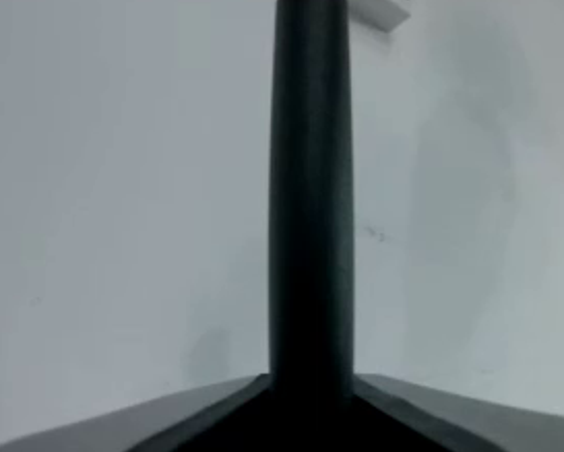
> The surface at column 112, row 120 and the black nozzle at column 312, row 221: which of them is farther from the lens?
The surface at column 112, row 120
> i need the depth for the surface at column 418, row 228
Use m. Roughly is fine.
Approximately 0.32 m
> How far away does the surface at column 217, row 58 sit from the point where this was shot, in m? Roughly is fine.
Approximately 0.26 m
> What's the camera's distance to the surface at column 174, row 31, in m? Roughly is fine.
Approximately 0.24 m
